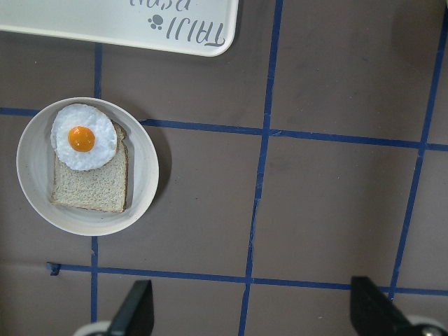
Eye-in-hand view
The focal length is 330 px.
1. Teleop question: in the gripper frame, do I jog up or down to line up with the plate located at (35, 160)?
up
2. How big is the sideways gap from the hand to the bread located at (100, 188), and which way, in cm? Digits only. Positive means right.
-19.3
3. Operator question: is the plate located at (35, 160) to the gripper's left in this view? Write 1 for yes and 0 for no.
1
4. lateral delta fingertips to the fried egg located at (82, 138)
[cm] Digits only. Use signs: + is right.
-20.6
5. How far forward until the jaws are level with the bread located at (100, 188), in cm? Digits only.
31.0
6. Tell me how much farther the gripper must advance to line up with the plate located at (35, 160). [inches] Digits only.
12.2
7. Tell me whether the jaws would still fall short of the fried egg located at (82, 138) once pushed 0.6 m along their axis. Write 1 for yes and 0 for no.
0
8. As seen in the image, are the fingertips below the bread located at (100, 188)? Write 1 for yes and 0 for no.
1
